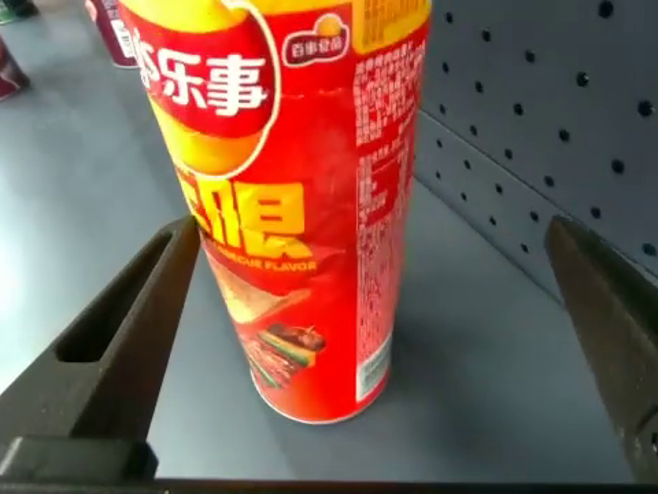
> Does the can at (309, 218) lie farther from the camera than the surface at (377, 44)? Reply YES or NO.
YES.
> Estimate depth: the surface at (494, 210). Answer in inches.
Estimated at 9.9 inches.
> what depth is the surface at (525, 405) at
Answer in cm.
20.5 centimetres from the camera.
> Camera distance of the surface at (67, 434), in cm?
Maybe 6.8 centimetres.
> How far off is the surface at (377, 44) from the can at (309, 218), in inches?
Around 1.7 inches.
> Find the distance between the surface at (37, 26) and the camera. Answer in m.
0.562 metres from the camera.
